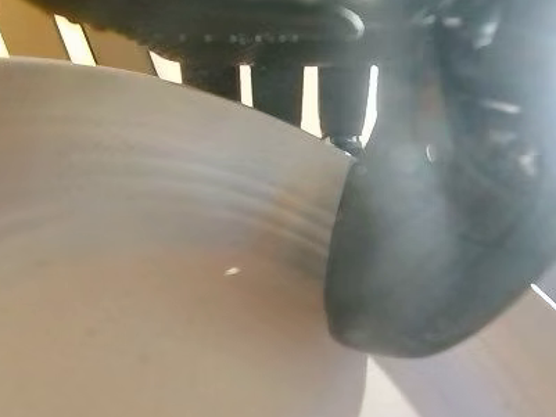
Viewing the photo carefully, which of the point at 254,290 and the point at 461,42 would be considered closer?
the point at 461,42

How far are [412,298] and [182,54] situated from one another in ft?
0.164

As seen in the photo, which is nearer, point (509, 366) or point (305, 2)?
point (305, 2)

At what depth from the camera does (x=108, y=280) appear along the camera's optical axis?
67 mm

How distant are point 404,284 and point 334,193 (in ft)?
0.064

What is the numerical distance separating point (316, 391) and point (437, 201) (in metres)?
0.040

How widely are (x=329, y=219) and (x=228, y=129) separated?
0.023 meters

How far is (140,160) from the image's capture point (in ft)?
0.213

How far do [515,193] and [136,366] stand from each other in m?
0.059

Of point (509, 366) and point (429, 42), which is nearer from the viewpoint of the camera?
point (429, 42)

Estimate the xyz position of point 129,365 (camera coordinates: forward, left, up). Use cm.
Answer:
(6.4, 2.1, -2.2)

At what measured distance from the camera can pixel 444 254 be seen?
6.1 cm

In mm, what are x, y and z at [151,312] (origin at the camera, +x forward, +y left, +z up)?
(68, 19, -16)

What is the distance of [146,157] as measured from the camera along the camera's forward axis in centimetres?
6.5

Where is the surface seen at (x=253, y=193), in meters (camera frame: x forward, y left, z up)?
(0.071, 0.004, 0.002)

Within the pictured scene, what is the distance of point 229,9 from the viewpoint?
0.054 meters

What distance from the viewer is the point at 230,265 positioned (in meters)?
0.073

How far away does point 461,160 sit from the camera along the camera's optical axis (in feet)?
0.189

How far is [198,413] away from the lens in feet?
0.221

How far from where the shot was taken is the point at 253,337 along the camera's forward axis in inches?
2.84
